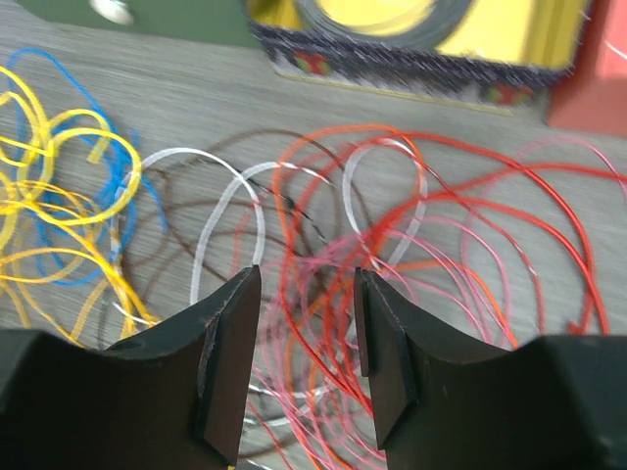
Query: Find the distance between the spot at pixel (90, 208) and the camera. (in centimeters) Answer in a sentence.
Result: The spot at pixel (90, 208) appears at a camera distance of 26.9cm.
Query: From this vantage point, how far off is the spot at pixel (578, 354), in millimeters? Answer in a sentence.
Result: The spot at pixel (578, 354) sits 33mm from the camera.
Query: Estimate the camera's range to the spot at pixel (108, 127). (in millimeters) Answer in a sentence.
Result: In this image, the depth of the spot at pixel (108, 127) is roughly 267mm.
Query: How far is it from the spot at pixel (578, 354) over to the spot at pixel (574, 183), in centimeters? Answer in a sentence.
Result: The straight-line distance between the spot at pixel (578, 354) and the spot at pixel (574, 183) is 23.0cm.
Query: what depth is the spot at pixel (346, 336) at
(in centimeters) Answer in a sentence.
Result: Measured from the camera, the spot at pixel (346, 336) is 22.8cm away.
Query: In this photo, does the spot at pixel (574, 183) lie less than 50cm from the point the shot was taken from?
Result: yes
